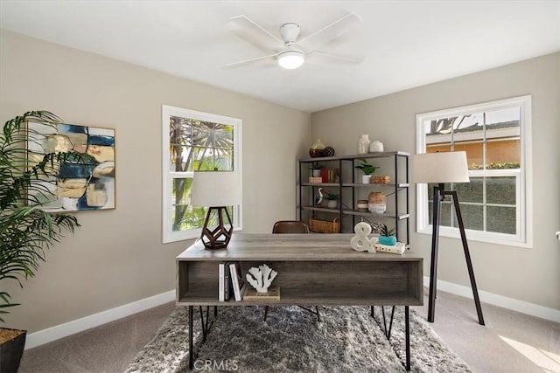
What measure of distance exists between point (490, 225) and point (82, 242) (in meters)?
4.10

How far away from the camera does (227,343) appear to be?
2121mm

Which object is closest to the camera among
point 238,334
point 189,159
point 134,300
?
point 238,334

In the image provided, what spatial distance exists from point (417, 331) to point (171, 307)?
2362 mm

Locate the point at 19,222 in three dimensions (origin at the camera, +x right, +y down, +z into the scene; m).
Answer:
(-1.78, 0.25, 1.86)

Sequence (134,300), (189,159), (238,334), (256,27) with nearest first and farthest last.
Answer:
(256,27) < (238,334) < (134,300) < (189,159)

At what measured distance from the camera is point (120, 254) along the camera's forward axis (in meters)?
2.65

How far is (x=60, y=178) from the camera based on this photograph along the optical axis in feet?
7.50

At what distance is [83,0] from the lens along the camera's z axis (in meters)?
1.77

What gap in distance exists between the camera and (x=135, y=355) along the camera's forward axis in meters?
2.04

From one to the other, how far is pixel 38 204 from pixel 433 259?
3230 millimetres

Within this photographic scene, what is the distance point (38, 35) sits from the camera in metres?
2.17

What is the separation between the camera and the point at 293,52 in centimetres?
213

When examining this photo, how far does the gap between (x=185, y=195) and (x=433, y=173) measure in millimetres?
2629

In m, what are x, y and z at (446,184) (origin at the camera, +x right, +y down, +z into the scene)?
(2.06, -0.02, 3.37)

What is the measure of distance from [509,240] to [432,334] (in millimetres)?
1374

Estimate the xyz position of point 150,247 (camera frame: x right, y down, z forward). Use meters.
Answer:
(-1.36, 0.65, 2.87)

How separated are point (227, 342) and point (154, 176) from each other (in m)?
1.79

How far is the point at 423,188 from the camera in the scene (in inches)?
136

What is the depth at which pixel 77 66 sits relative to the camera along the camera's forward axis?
7.86 feet

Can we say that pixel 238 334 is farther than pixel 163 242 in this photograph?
No

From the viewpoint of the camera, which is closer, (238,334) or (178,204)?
(238,334)

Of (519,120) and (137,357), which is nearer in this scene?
(137,357)
